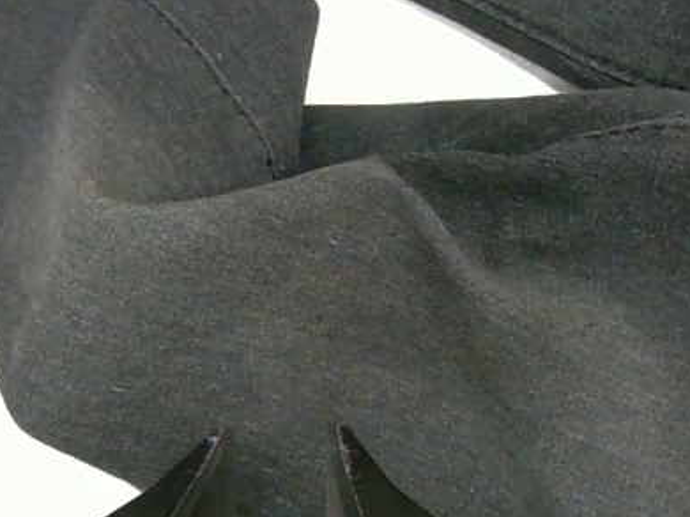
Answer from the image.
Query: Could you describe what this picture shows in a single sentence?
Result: A piece of dark grey fabric with folds and stitched seams lies on a white surface, with two dark gripper tips at the bottom edge.
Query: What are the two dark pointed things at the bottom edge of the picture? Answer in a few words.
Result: The gripper's finger tips
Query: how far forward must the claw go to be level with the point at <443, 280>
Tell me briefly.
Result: Still 0.041 metres.
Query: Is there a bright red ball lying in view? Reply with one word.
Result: No
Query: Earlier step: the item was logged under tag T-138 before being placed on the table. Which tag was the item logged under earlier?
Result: The item was logged under tag T-138.
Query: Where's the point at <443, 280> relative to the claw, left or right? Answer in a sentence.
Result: It's right for the point at <443, 280>.
